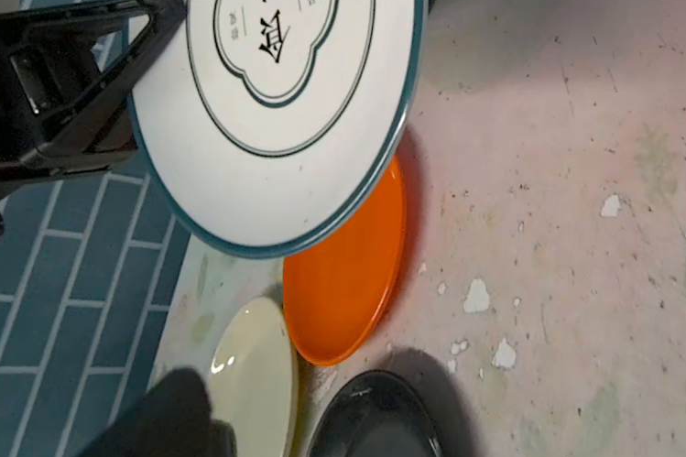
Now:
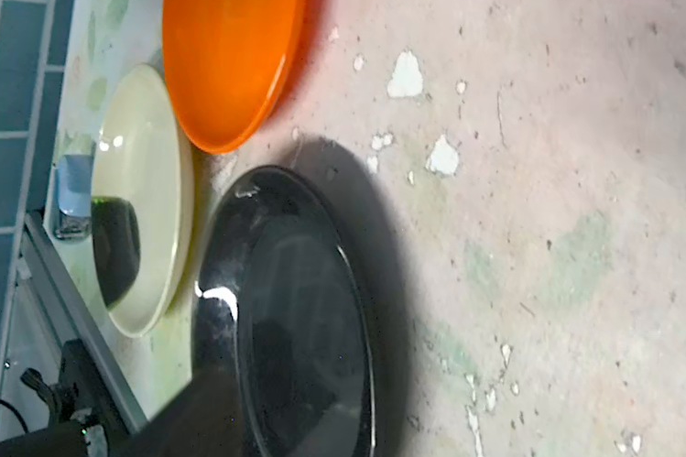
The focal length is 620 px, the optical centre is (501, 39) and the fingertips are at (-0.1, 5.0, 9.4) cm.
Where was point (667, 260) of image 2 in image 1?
[653, 412]
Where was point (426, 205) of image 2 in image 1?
[492, 394]
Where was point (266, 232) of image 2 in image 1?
[367, 430]
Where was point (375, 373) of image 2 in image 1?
out of view
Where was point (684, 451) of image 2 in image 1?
out of view
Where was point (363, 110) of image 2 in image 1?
[444, 324]
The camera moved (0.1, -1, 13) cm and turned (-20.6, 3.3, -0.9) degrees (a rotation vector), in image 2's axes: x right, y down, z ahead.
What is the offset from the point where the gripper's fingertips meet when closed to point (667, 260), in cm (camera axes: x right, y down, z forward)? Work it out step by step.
Match in image 1: (653, 412)
Lens distortion: small, but non-square pixels can throw off triangulation
Depth by eye ≈ 16.4 cm
Right of the camera ≈ 4.4 cm
Down from the camera ≈ 5.5 cm
From the fingertips = (right, down, depth) − fingertips = (4.4, 5.5, 16.4) − (-0.1, 5.0, 9.4) = (4.5, 0.5, 7.0) cm
If I closed now, would that point be between the fingertips? no
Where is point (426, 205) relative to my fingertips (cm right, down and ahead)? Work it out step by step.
Match in image 1: (492, 394)
Lens distortion: small, but non-square pixels can throw off triangulation
Depth by eye ≈ 22.8 cm
Right of the camera ≈ -2.8 cm
Down from the camera ≈ 5.7 cm
From the fingertips = (right, down, depth) − fingertips = (-2.8, 5.7, 22.8) − (-0.1, 5.0, 9.4) = (-2.7, 0.7, 13.4) cm
If I closed now, would that point be between the fingertips? no
